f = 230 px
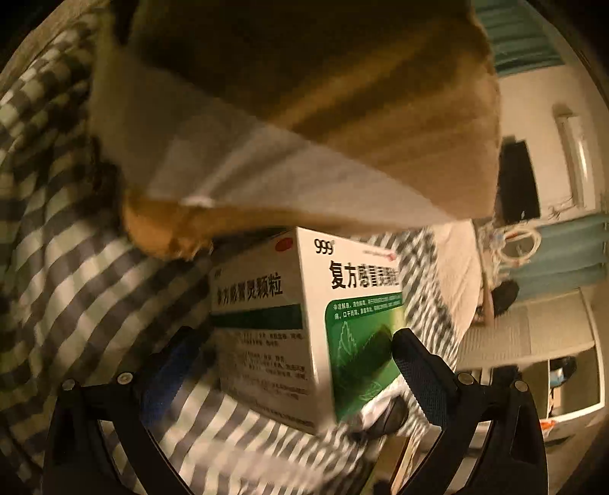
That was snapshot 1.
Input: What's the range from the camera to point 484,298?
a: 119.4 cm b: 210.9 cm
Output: a
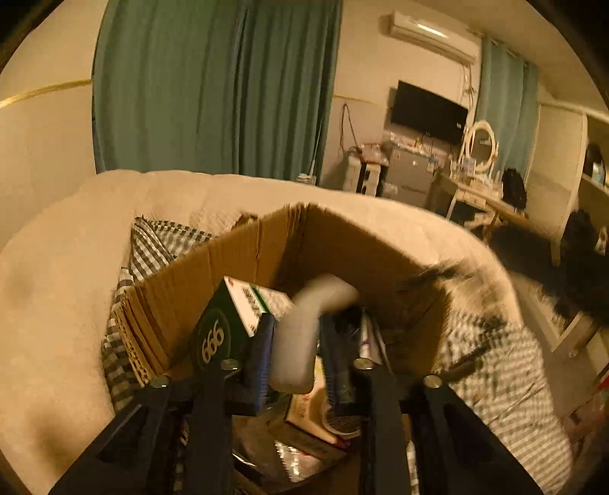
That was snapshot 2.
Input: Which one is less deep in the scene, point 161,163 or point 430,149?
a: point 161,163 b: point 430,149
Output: a
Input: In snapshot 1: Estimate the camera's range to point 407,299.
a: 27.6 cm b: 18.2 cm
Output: a
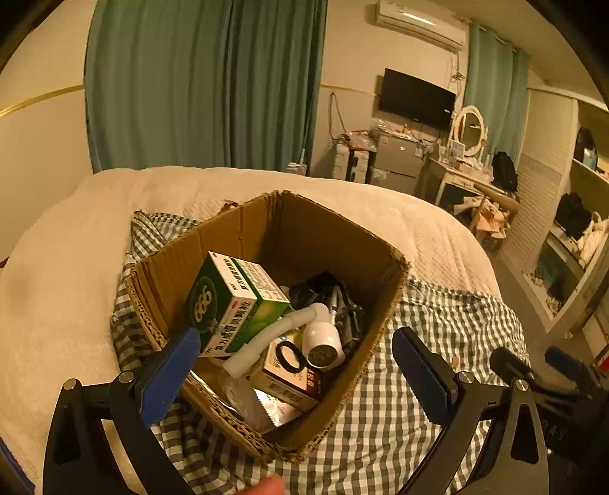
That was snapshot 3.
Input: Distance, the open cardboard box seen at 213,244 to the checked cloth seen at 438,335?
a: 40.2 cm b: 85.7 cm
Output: a
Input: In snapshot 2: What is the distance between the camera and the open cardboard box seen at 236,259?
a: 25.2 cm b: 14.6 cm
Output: a
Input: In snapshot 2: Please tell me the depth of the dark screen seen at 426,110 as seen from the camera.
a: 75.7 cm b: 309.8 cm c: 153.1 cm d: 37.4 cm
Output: c
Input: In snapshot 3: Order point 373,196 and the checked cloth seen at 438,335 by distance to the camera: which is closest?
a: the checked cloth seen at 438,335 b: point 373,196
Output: a
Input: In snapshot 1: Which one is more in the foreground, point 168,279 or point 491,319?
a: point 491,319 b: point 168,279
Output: b
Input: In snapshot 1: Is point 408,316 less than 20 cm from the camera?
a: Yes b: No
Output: b
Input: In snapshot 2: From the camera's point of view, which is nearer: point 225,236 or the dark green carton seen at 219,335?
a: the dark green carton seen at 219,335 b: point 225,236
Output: a
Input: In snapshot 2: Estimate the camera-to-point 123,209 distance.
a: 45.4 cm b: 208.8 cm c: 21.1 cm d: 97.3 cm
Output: a
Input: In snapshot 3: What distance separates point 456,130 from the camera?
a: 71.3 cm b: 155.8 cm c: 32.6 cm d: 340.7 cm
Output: b
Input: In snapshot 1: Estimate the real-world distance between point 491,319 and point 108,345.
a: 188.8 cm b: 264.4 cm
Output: a
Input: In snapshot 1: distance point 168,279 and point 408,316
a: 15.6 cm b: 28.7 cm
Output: b
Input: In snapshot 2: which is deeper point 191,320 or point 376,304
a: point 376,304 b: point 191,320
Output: a
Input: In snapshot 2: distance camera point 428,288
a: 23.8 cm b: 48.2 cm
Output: a
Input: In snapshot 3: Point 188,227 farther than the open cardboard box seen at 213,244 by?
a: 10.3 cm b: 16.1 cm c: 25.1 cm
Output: b
